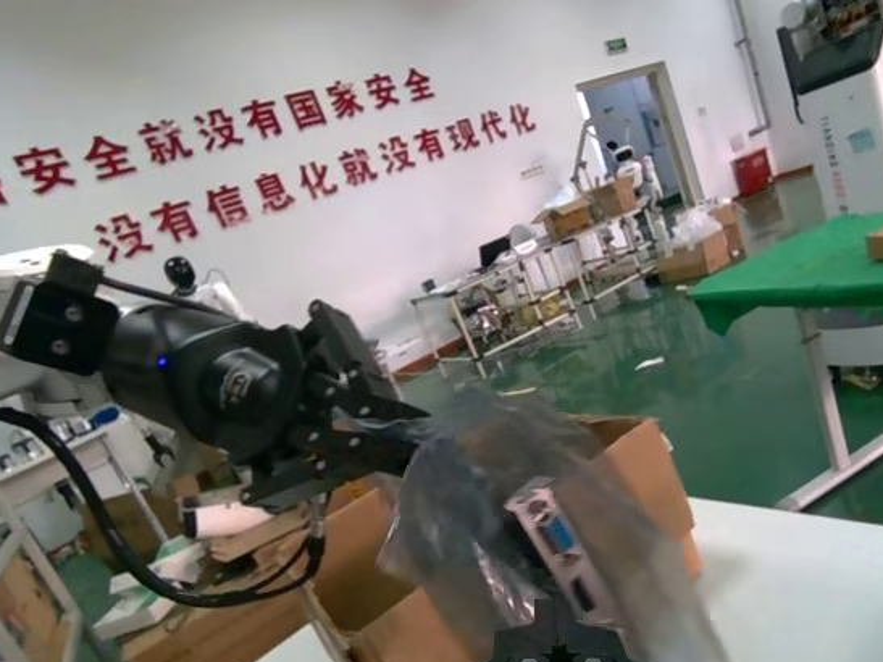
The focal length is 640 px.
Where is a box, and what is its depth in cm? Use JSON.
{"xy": [694, 262], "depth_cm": 481.3}
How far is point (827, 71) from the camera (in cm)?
214.0
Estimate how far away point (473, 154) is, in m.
5.561
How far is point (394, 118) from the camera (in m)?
5.177
